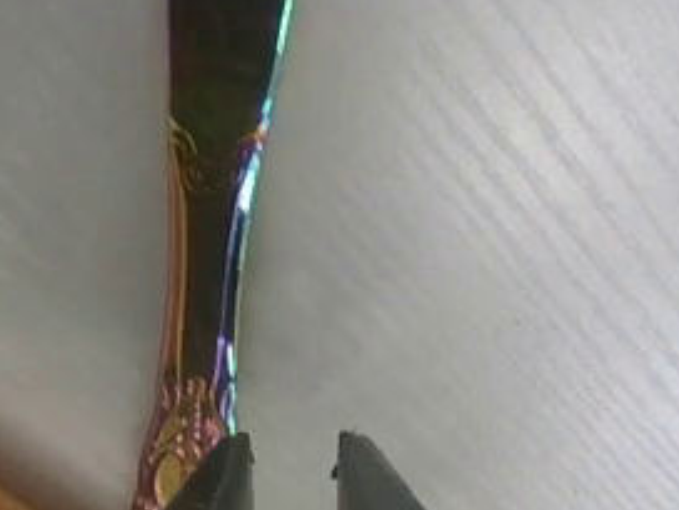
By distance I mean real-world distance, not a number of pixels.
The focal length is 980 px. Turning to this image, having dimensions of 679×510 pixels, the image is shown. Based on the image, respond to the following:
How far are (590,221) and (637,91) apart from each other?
0.80 inches

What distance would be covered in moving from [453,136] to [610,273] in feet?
0.114

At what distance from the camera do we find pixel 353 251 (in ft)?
0.493

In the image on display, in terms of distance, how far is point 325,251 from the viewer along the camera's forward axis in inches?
5.90

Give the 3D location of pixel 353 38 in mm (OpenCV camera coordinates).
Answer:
(2, -29, 136)

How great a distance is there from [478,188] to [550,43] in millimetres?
23

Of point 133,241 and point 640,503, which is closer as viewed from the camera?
point 133,241

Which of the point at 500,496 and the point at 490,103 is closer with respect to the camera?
the point at 490,103

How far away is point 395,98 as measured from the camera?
14.0 cm

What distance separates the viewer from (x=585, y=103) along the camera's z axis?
14.2cm

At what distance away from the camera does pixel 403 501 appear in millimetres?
112

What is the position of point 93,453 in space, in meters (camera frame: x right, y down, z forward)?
(-0.043, 0.034, 0.165)

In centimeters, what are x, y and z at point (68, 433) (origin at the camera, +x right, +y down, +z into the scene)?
(-4.6, 3.1, 16.3)

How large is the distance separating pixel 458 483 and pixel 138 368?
0.198ft

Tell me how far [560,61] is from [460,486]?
0.251 feet

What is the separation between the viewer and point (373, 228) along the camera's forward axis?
149 mm

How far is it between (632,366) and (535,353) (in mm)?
17

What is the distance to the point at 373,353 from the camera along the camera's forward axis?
0.521 ft

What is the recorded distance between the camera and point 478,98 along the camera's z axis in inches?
5.53

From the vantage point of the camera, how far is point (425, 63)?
0.138 metres
